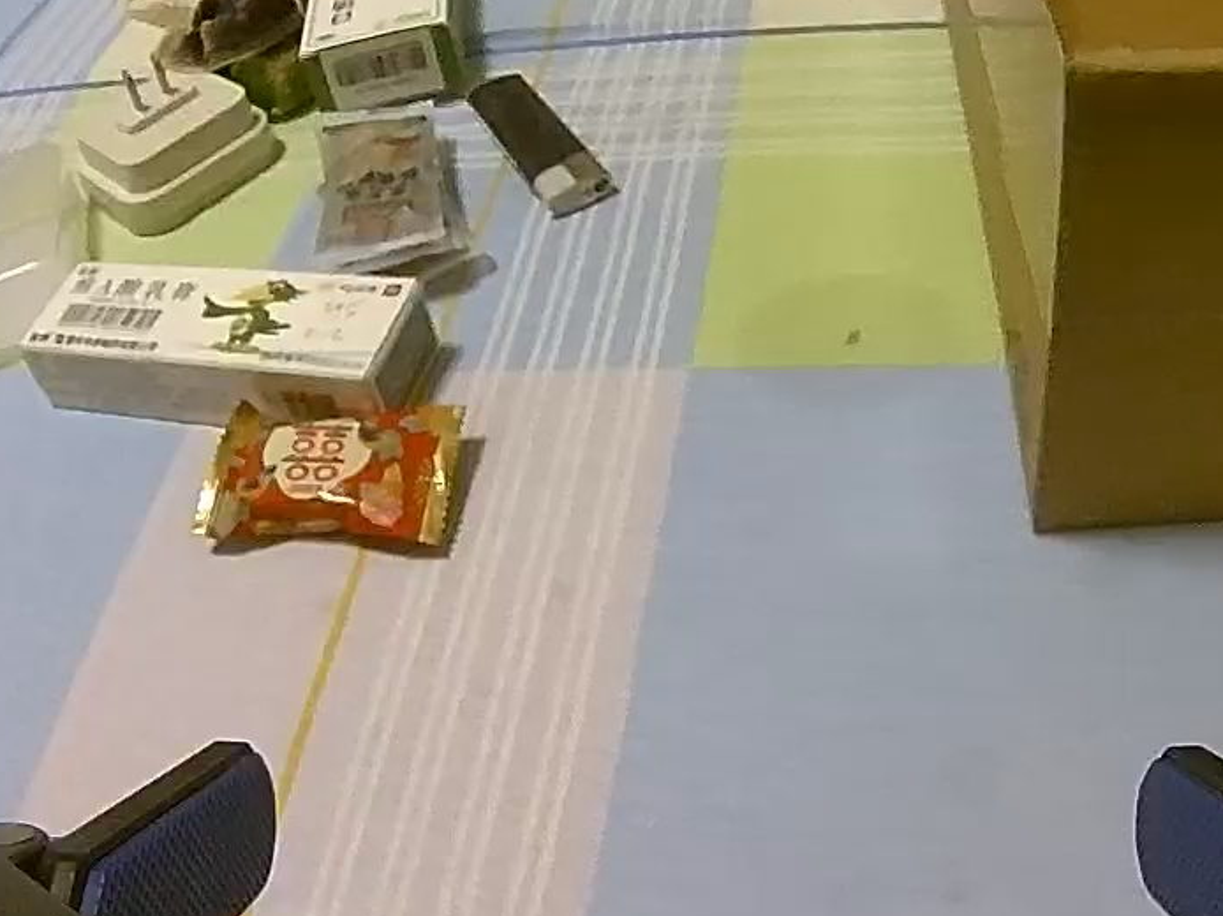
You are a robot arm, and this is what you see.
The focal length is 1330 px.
> The red snack packet at 353,472 — how wide is it in reality? In inches, please. Leave out the unit.
1.2
> I'm trying to figure out if the candy packet at 392,210 or the red snack packet at 353,472 is closer to the camera. Which?
red snack packet
